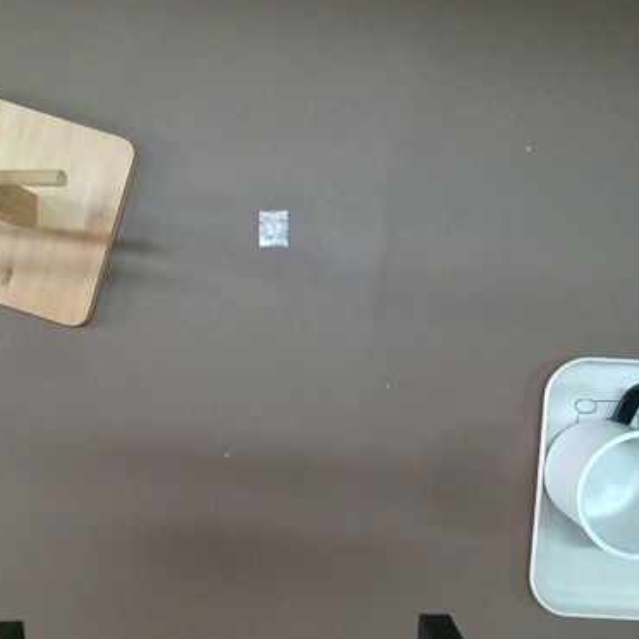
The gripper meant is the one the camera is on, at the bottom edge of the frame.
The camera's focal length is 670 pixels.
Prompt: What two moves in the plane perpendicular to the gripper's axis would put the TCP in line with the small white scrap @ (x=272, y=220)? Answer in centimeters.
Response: Right by 1.3 centimeters / up by 16.1 centimeters.

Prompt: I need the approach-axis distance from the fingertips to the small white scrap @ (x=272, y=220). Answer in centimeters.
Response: 40.0 centimeters.

